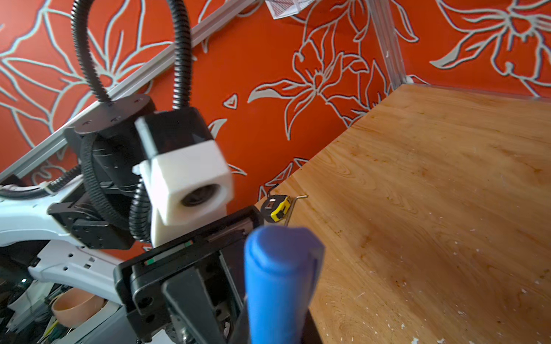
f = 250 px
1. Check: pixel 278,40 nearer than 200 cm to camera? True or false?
true
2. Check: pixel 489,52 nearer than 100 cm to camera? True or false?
true
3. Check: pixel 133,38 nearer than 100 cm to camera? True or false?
true
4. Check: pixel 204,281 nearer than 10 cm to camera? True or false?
false
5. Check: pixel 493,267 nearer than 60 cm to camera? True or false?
true
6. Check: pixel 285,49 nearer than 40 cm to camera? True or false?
false
